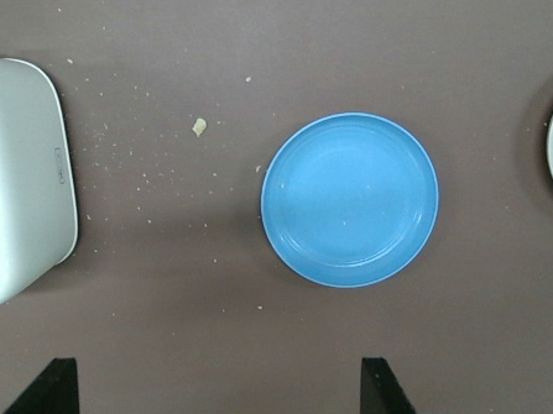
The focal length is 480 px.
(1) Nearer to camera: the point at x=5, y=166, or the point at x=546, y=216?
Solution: The point at x=5, y=166, by the look of it.
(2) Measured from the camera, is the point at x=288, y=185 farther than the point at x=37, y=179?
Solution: yes
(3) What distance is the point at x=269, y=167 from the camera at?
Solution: Estimated at 52.4 centimeters.
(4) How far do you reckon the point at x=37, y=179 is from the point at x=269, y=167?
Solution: Best guess: 23.3 centimeters.
